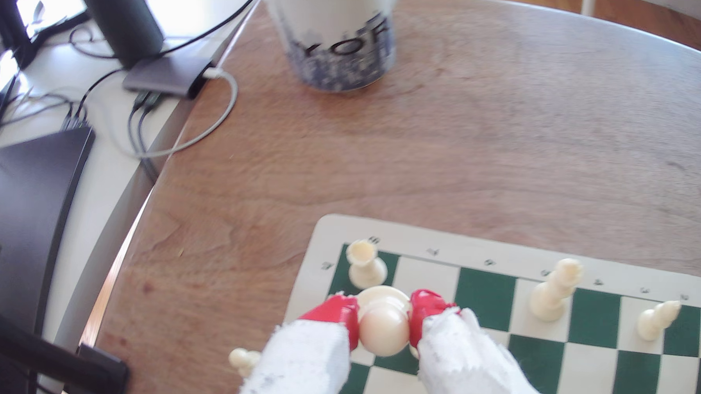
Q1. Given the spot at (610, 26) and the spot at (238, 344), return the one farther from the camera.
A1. The spot at (610, 26)

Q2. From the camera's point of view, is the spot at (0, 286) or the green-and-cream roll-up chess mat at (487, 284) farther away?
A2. The spot at (0, 286)

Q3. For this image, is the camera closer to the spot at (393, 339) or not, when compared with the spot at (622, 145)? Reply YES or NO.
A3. YES

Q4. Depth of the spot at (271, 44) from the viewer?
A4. 17.0 inches

